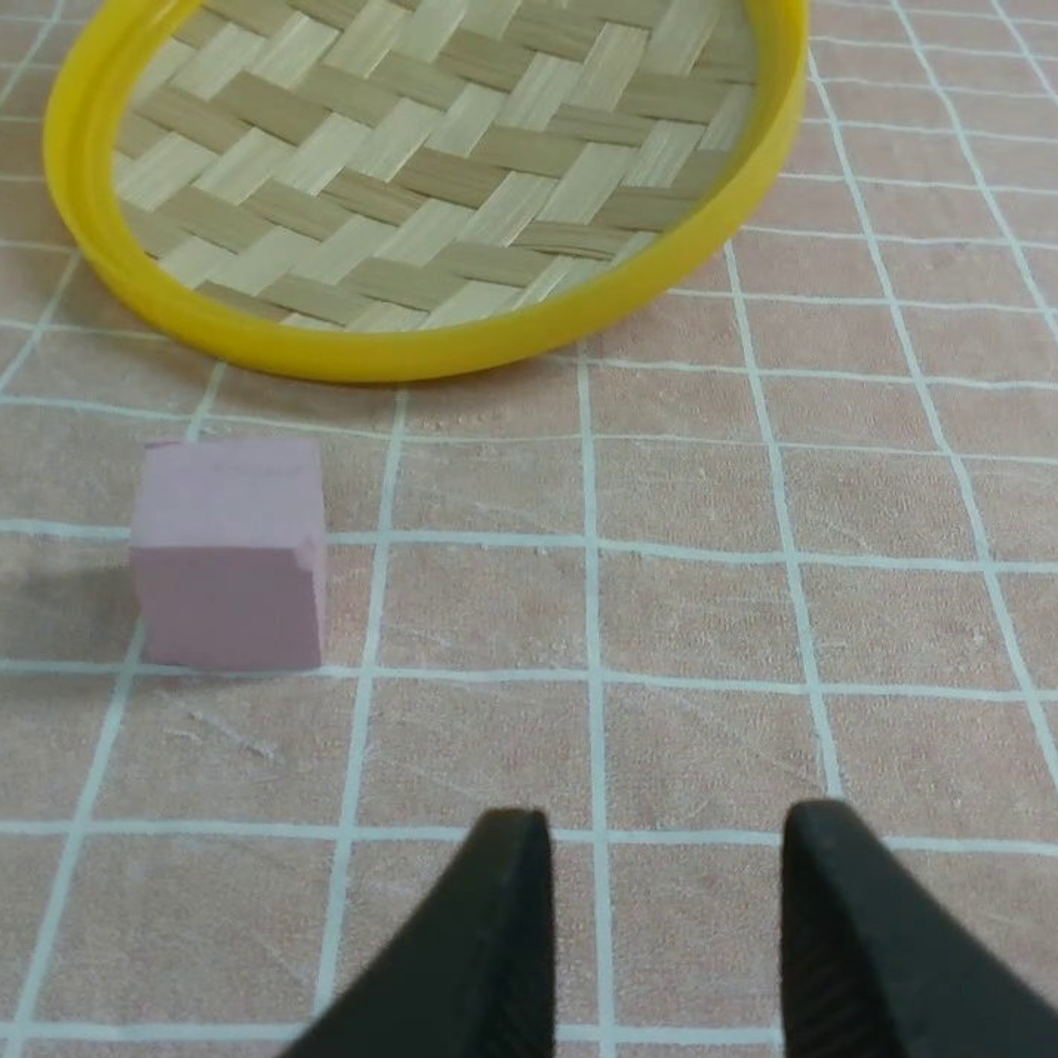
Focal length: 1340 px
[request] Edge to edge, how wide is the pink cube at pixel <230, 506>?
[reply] 4 centimetres
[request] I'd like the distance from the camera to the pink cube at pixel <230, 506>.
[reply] 26 centimetres
